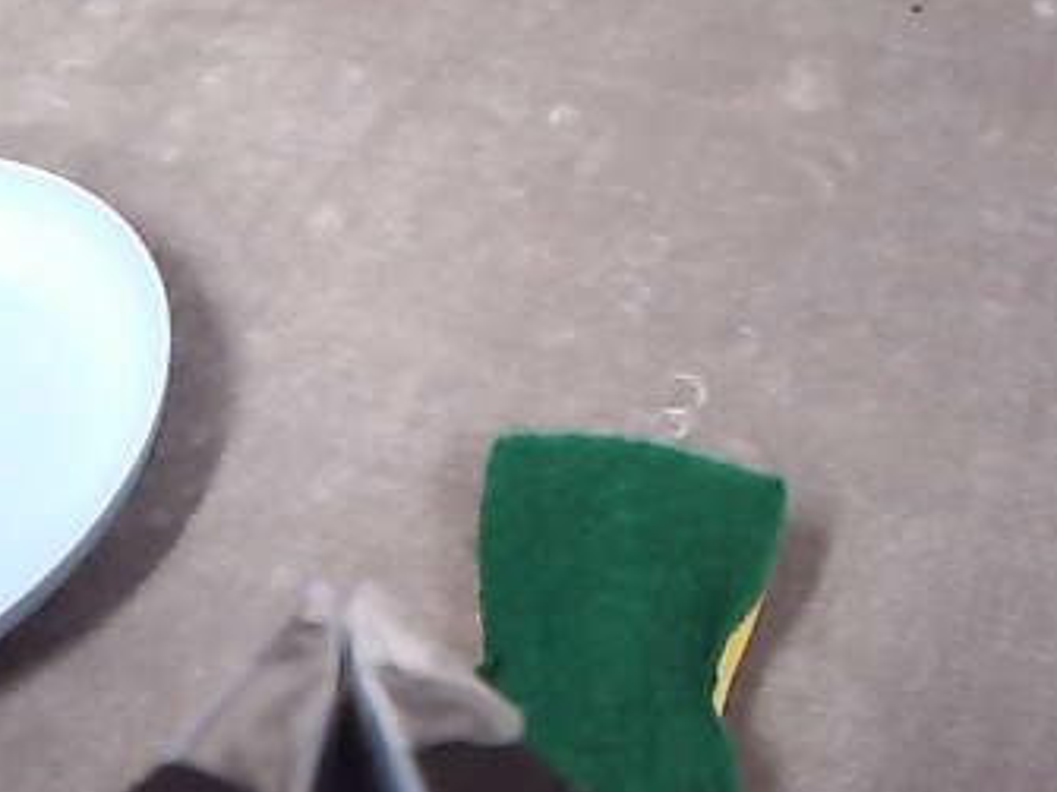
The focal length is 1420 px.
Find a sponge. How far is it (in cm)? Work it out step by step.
Position in the image: (626, 550)
Edge pixels: (487, 644), (734, 674)
Span in the image = √((734 - 487)² + (674 - 644)²) = 249 px
Physical span ≈ 5.2 cm
Depth = focal length × physical span / span in the image = 1420 × 5.2 / 249 = 29.7 cm
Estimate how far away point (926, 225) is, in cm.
40.1
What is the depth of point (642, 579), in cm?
29.4
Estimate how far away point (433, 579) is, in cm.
34.6
